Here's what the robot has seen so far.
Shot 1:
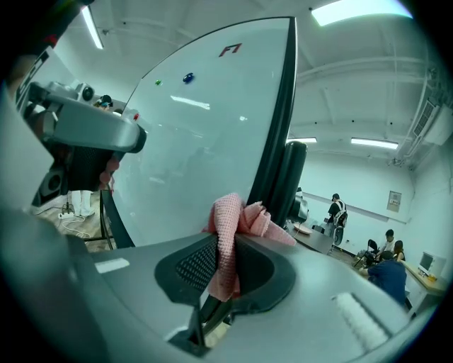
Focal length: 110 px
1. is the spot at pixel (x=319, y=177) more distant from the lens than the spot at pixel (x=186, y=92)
Yes
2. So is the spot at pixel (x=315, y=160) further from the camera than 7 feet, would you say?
Yes
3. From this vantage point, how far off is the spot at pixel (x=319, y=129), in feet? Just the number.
7.9
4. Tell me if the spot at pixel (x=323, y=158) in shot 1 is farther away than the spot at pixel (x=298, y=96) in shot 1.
Yes
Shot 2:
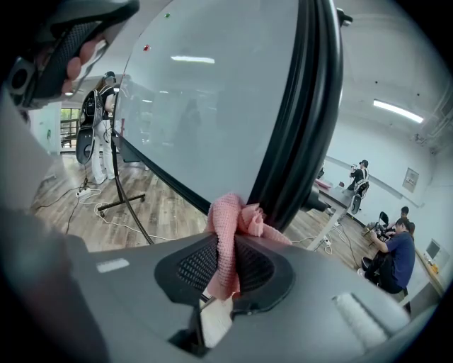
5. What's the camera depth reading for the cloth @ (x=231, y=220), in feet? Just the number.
0.3
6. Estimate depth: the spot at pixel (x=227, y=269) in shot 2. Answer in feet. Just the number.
0.3
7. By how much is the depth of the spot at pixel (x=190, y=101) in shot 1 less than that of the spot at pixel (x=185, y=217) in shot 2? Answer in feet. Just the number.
3.6
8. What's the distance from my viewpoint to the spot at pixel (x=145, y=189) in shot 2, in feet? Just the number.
5.1
